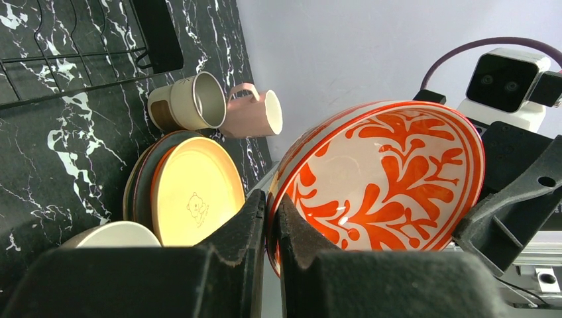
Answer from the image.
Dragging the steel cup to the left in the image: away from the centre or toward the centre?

away from the centre

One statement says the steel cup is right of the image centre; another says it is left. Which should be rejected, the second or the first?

the first

